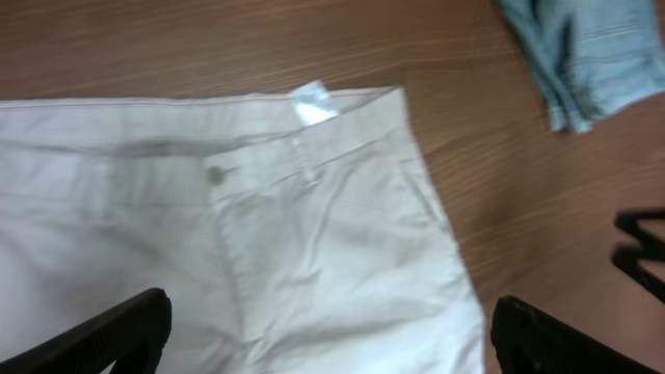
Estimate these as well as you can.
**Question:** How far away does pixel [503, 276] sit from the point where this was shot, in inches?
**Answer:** Approximately 16.9 in.

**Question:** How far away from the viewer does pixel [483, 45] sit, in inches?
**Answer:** Approximately 16.9 in.

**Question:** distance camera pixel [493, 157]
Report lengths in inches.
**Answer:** Approximately 16.9 in.

